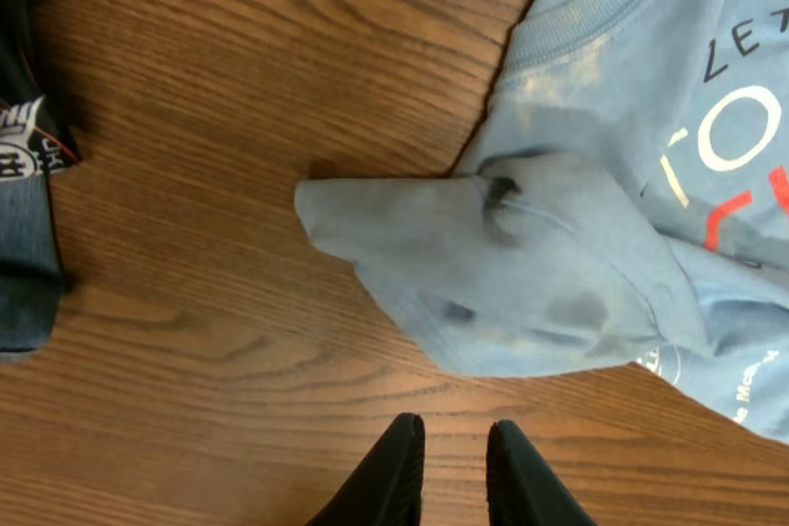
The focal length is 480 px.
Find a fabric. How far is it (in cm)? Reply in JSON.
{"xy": [30, 150], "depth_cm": 17.0}
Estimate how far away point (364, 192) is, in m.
0.21
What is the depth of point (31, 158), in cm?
17.1
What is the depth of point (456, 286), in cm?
21.9
